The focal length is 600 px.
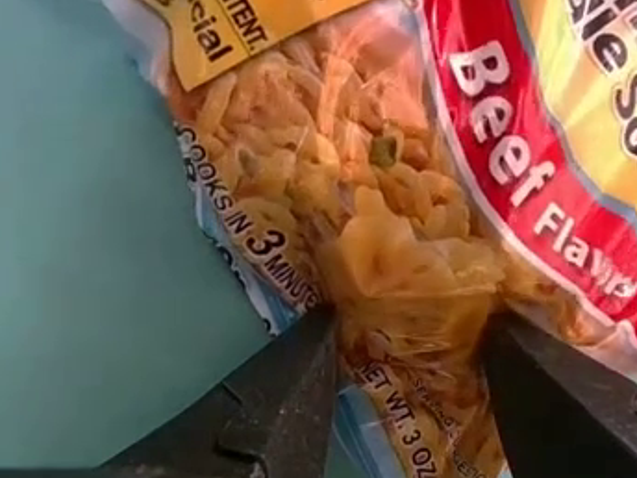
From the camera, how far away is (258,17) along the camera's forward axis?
0.094 metres

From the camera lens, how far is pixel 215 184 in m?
0.098

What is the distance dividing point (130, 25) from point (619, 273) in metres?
0.088

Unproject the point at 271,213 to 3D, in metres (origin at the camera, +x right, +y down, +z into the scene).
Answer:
(-0.007, -0.004, 0.097)

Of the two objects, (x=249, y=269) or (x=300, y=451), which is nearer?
(x=300, y=451)

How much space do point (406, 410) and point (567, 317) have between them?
0.031 meters

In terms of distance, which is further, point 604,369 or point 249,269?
point 249,269

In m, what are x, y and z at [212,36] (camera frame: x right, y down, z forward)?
(-0.016, -0.031, 0.095)

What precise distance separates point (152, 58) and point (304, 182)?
3.2 cm

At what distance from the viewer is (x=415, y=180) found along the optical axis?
0.093 m

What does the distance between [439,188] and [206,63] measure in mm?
41

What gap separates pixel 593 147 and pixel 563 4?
0.073 ft

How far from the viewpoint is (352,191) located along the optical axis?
9.2 centimetres

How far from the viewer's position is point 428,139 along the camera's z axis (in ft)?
0.303

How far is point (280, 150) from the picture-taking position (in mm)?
94

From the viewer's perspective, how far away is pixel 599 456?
0.066m

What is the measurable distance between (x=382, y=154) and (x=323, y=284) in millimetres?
23

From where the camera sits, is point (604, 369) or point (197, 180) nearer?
point (604, 369)

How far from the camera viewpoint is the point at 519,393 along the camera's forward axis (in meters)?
0.089

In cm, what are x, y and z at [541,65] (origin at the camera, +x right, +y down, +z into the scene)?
(3.4, -2.6, 9.0)

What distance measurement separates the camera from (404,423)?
0.100m
